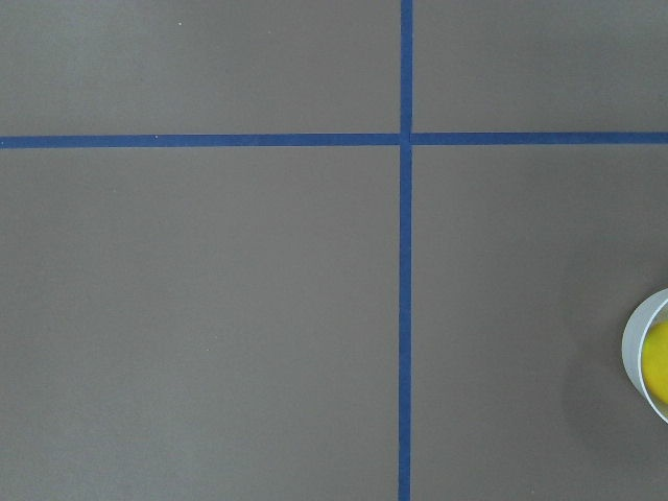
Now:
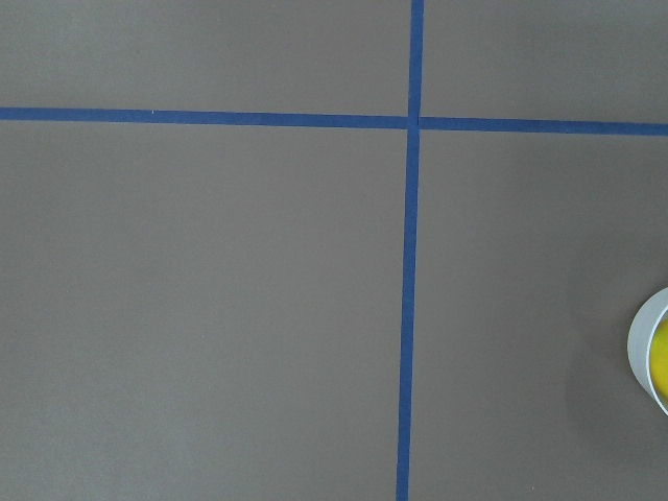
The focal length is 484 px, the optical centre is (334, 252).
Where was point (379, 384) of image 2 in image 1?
[379, 393]
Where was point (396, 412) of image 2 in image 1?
[396, 420]
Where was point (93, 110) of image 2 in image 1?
[99, 135]
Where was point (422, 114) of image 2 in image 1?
[413, 130]
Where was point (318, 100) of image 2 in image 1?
[313, 120]
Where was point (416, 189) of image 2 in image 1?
[410, 203]
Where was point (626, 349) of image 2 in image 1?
[621, 353]
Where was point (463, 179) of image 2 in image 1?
[455, 191]
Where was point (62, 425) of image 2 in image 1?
[74, 438]
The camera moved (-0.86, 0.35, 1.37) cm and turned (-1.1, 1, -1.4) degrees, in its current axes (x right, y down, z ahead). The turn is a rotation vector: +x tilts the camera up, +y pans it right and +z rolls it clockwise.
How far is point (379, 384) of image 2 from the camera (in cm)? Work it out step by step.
In image 1: (379, 393)
Lens distortion: small
Without the rotation = (379, 393) rotated by (1.1, -1, 1.4) degrees = (367, 384)
Parallax in x = 367 - 379 = -12 px
Pixels from centre = 367 - 334 = 33 px
Depth = (focal length × move right - pixels from centre × move ahead) / parallax = (484 × (-0.86) - 33 × 1.37) / (-12) = (-416.24 - 45.21) / (-12) = -461.45 / (-12) = 38.5 cm
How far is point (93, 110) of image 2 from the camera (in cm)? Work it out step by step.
In image 1: (99, 135)
Lens distortion: small
Without the rotation = (99, 135) rotated by (1.1, -1, 1.4) degrees = (90, 118)
Parallax in y = 118 - 110 = 8 px, too small to triangulate
Depth by eye ≈ 38.6 cm
